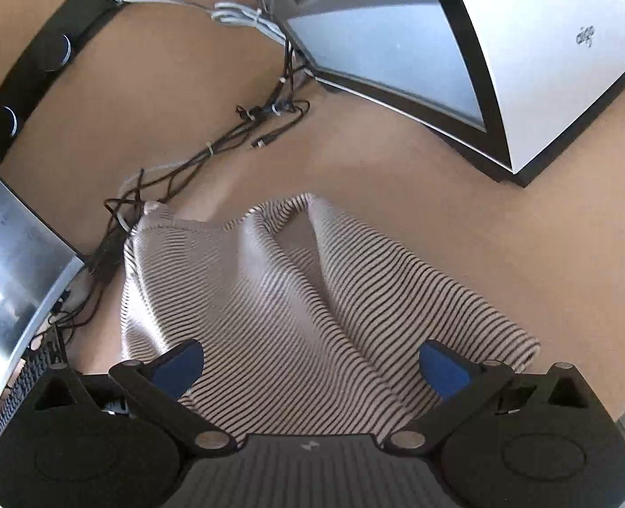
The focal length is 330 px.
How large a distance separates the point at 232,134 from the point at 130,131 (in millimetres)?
165

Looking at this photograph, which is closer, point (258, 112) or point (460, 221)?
point (460, 221)

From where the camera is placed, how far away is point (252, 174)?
393 mm

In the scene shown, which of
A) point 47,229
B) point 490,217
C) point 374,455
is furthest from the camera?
point 47,229

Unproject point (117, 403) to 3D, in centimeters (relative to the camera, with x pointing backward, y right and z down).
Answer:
(-7.0, -5.1, 3.9)

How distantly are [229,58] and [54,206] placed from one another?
0.379 m

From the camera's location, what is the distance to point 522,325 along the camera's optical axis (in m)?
0.147

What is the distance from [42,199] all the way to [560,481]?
646mm

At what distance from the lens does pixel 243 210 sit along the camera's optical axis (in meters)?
0.352

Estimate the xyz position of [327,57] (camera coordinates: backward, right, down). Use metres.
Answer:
(-0.351, 0.018, -0.236)

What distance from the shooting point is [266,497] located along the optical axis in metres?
0.042

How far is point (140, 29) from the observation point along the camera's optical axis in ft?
1.163

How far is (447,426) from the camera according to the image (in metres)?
0.059

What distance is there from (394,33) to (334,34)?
116 mm

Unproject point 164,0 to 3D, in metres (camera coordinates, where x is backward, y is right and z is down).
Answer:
(-0.314, -0.195, -0.340)

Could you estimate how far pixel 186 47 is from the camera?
0.400 metres

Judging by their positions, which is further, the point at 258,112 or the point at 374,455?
the point at 258,112

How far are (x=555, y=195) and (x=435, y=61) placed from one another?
11.7 centimetres

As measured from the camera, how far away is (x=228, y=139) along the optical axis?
0.485m

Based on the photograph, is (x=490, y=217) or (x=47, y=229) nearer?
(x=490, y=217)

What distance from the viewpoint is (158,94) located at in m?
0.424

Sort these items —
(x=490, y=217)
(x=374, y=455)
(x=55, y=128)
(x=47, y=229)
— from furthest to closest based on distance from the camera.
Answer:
(x=55, y=128) > (x=47, y=229) > (x=490, y=217) > (x=374, y=455)

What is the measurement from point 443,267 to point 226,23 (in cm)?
45.6
